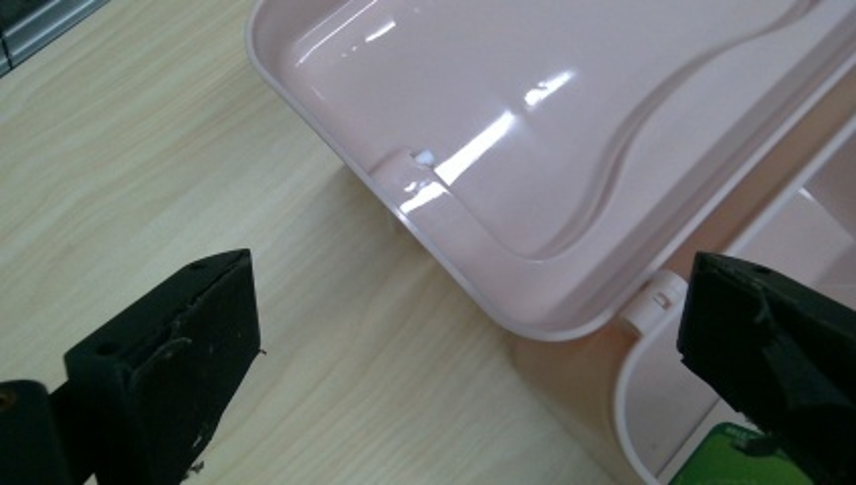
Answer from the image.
How long does the white latch measure from end to end?
1.9 centimetres
